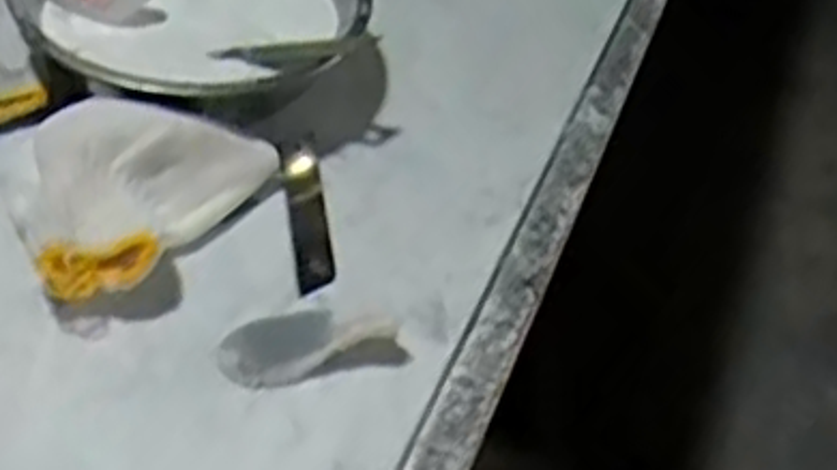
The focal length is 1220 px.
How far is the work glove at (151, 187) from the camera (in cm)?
48.8
